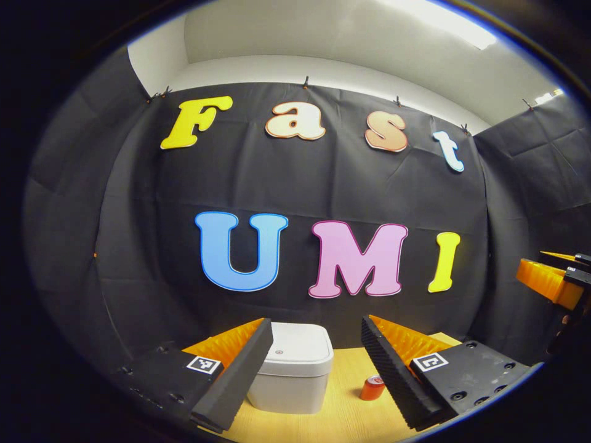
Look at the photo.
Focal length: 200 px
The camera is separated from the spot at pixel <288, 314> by 65 cm.
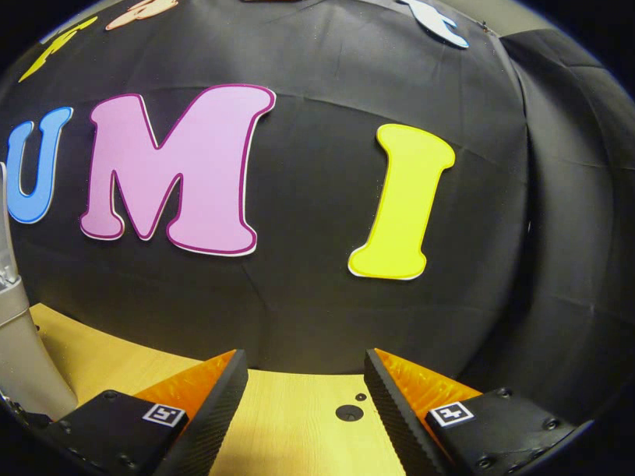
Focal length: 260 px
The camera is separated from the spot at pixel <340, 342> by 48 cm.
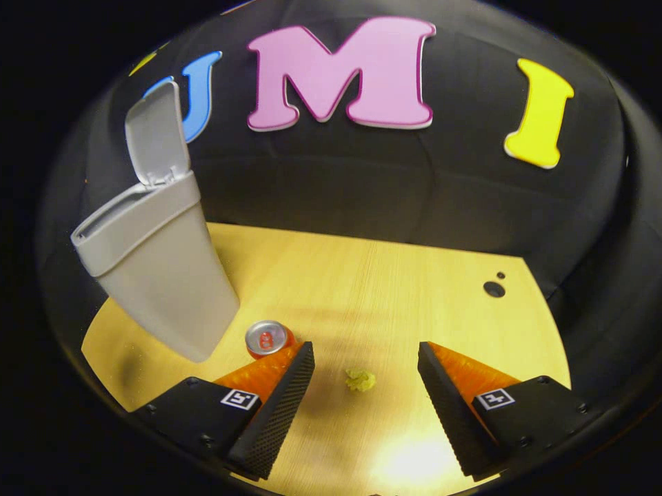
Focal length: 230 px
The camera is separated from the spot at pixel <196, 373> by 27 cm.
